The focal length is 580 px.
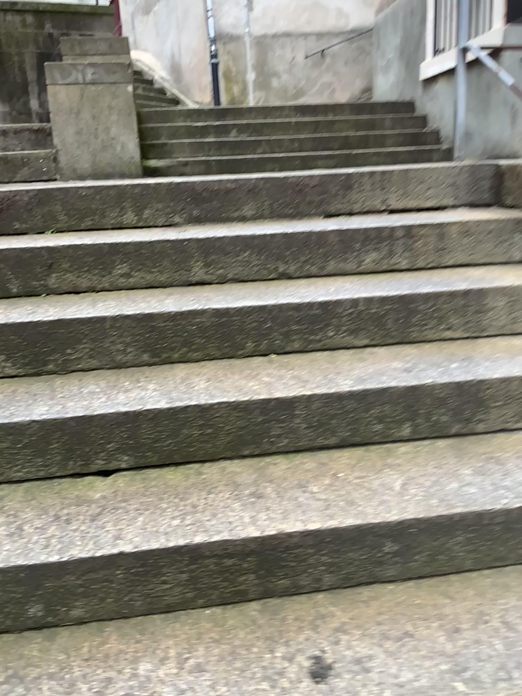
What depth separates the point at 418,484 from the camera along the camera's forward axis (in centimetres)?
133

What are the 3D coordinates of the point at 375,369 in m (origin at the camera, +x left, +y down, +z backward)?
(-0.31, 0.08, -1.58)

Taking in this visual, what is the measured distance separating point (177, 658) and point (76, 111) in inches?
125

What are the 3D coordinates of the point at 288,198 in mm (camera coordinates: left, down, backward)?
(-110, -553, -2264)

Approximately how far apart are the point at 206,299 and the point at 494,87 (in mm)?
3666

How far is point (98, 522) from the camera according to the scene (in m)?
1.25

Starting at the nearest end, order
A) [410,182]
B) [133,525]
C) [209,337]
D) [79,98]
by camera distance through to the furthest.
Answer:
[133,525] < [209,337] < [410,182] < [79,98]

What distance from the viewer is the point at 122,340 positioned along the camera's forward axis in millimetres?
1698

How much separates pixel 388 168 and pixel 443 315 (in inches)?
31.9

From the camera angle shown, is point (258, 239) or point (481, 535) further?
point (258, 239)

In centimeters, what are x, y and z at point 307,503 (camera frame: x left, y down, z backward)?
(-11, 36, -129)

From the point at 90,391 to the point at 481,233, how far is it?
56.8 inches

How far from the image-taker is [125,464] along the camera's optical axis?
1468 millimetres

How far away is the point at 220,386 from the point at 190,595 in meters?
0.51

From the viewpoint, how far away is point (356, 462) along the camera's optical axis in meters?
1.45

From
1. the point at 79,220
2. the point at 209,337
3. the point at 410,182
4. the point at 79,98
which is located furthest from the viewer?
the point at 79,98

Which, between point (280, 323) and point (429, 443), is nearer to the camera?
point (429, 443)

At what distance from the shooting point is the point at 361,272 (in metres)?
1.99

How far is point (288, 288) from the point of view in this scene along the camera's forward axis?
1.81m

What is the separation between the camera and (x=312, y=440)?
1513 millimetres

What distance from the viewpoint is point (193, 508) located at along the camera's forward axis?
1297mm

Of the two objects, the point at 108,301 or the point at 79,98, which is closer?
the point at 108,301

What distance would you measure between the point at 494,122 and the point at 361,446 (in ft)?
12.4
